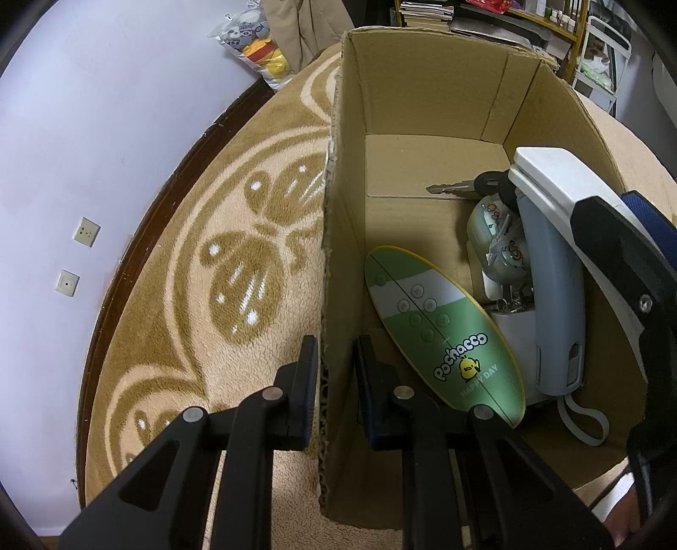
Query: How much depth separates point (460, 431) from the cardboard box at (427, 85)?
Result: 83 millimeters
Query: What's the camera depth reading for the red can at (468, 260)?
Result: I don't see the red can anywhere in the frame.
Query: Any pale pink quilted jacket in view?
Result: No
